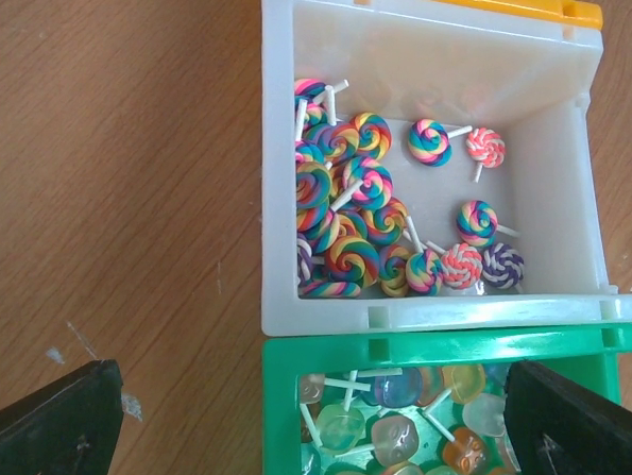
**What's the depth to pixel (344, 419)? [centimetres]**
18.1 centimetres.

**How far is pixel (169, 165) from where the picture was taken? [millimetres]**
Approximately 197 millimetres.

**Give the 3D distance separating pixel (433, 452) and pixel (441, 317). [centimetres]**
Best guess: 11.0 centimetres.

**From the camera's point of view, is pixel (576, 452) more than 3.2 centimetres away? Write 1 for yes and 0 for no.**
1

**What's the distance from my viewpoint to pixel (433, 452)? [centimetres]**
It's roughly 20.5 centimetres from the lens.

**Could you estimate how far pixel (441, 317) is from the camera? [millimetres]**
Looks like 133 millimetres.

